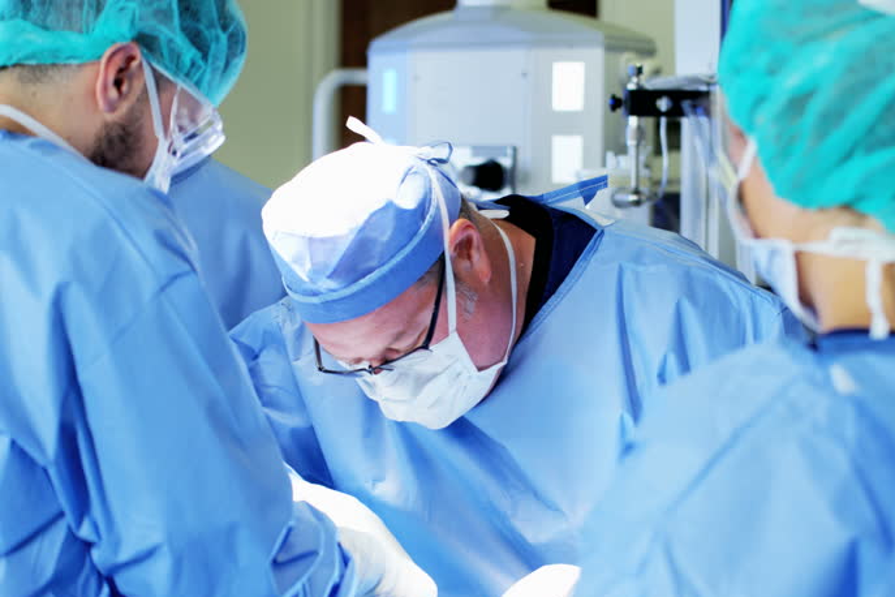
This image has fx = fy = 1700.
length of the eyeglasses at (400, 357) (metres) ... 0.14
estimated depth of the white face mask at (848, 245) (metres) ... 1.21
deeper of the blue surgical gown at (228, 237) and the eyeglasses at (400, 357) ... blue surgical gown
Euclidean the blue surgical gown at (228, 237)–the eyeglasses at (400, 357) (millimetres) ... 420
